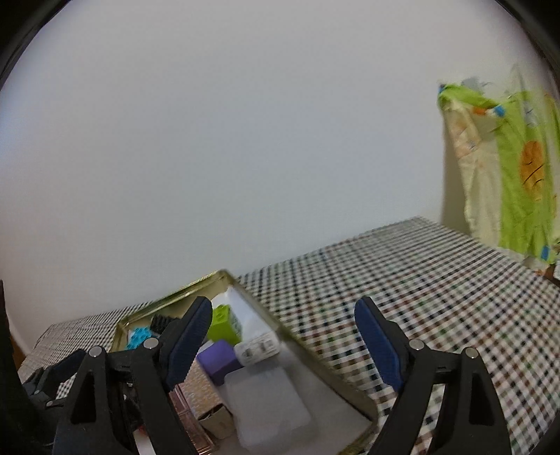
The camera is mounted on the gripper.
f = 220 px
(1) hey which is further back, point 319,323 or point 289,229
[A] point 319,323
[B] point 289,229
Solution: [B] point 289,229
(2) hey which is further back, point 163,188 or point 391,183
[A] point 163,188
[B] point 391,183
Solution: [B] point 391,183
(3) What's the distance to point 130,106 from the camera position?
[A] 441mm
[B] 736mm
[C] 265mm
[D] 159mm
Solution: [C] 265mm
